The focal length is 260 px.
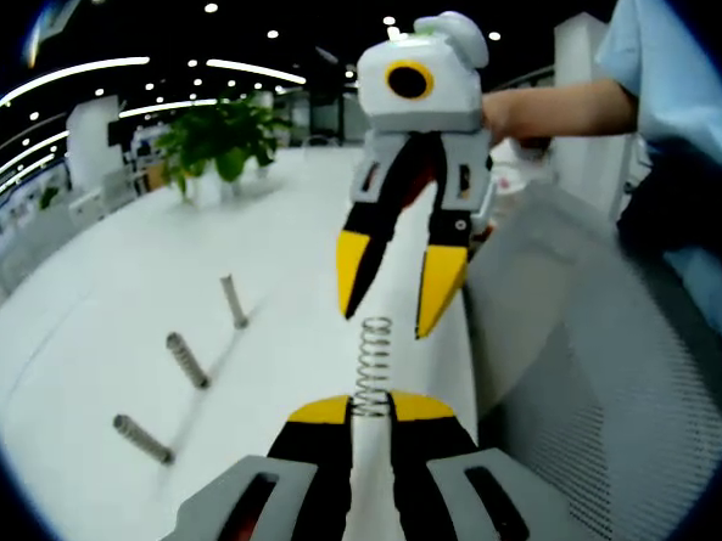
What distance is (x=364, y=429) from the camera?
15.6 centimetres

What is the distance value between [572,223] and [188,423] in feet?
1.23

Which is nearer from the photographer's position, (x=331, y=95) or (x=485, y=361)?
(x=485, y=361)

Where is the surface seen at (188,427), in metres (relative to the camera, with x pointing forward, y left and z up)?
(0.137, 0.133, -0.119)

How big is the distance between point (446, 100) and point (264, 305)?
0.827 feet

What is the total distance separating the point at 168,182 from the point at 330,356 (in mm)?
710

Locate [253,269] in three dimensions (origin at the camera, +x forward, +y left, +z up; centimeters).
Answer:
(32.7, 14.4, 0.2)

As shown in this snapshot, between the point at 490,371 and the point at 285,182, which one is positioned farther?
the point at 285,182

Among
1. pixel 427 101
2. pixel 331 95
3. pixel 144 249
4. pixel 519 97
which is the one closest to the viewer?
pixel 427 101

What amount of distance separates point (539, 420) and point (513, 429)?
0.084 feet

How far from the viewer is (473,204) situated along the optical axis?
127 mm

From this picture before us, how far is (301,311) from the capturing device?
0.854ft

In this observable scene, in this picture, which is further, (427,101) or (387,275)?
(387,275)

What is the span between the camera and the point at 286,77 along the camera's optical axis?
162.02 inches

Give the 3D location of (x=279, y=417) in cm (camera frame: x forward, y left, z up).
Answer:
(15.9, 6.0, -10.7)

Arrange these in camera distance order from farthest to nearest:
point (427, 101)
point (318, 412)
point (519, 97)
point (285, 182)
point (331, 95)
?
point (331, 95) → point (285, 182) → point (519, 97) → point (427, 101) → point (318, 412)

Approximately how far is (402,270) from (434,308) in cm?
21.1

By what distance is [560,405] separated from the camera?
12.5 centimetres

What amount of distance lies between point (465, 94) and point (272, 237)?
1.197 feet

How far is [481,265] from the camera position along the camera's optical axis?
29.3cm

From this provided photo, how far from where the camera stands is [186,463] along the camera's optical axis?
0.366 feet

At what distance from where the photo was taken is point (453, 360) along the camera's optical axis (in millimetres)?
208

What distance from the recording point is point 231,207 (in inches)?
21.97
